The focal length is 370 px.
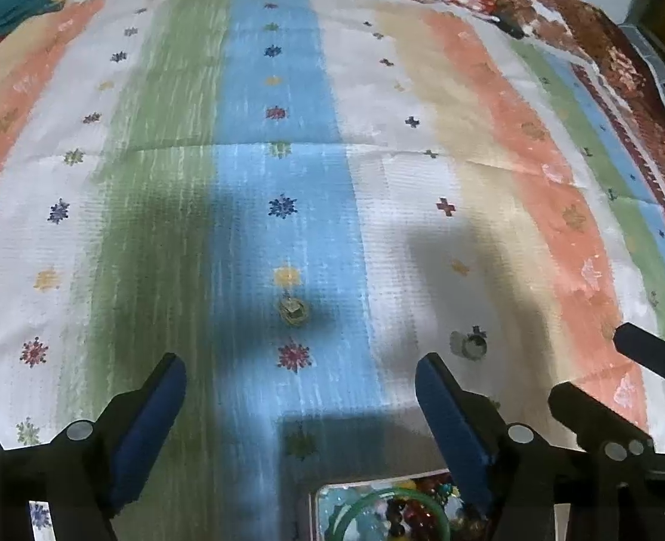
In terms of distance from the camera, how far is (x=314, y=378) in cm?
23.2

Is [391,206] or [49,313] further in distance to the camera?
[391,206]

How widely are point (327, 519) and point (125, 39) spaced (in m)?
0.537

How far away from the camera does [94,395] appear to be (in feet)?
0.615

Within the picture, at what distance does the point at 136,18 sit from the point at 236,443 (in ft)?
1.738

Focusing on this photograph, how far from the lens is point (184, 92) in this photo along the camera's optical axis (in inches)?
12.54

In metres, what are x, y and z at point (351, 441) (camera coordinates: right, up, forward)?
(0.014, -0.110, 0.219)

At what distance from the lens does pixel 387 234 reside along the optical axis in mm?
288

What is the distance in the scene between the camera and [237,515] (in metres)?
0.179

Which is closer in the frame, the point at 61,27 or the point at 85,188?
the point at 85,188

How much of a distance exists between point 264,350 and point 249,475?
82 mm

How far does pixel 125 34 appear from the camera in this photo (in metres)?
0.347

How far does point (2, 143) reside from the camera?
9.68 inches

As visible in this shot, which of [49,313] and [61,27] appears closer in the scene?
[49,313]

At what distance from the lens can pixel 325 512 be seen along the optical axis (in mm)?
187

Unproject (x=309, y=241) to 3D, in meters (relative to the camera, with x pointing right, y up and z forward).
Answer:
(-0.017, 0.022, 0.274)

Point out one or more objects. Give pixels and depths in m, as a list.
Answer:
- striped bedspread (187, 158): 0.283 m
- small gold trinket (293, 312): 0.248 m

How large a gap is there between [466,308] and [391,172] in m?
0.134
